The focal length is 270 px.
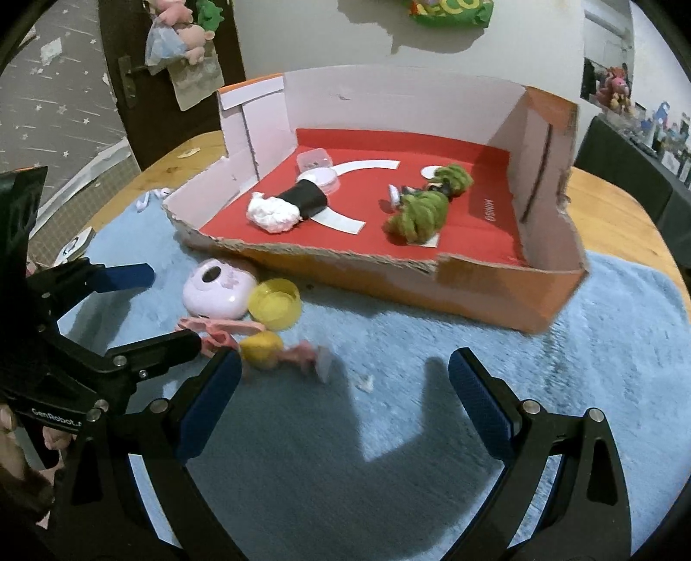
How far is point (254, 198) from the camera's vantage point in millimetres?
187

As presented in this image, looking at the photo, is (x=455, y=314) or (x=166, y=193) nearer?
(x=455, y=314)

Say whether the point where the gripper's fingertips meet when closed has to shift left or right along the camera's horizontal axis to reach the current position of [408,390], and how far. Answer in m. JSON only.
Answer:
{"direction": "right", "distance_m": 0.030}

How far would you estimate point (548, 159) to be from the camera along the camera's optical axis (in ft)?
0.450

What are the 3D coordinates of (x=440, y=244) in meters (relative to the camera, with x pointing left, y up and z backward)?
(-0.065, 0.021, -0.171)

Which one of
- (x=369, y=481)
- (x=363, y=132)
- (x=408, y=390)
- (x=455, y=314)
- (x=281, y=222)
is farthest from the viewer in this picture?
(x=363, y=132)

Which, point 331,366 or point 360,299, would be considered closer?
point 331,366

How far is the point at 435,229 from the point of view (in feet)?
0.544

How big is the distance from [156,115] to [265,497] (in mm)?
1353

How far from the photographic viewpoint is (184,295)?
14.5 cm

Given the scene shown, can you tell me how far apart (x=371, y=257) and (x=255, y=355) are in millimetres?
75

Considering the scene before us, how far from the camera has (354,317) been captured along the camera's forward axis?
0.147 m

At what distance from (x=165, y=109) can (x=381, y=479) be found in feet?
4.606

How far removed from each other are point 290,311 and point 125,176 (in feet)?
3.700

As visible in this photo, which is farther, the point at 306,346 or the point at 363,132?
the point at 363,132

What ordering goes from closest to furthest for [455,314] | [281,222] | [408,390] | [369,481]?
[369,481] → [408,390] → [455,314] → [281,222]

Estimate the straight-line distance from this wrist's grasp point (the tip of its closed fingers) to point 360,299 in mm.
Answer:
36

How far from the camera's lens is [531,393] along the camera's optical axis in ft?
0.334

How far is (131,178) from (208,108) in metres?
0.586

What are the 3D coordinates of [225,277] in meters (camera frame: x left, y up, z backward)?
(0.069, -0.001, -0.147)

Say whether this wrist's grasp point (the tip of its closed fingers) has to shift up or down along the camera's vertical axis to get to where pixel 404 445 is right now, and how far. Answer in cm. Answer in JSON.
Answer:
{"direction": "down", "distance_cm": 3.9}

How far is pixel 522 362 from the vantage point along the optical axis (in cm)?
11.5

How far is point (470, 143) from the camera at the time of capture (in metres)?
0.236

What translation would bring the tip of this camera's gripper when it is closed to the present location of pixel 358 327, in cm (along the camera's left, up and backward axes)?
(-0.7, 0.8, -1.4)

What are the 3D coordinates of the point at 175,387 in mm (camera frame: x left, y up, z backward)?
(99, -66, -124)

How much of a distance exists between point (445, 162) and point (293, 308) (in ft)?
0.754

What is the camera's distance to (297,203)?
190 millimetres
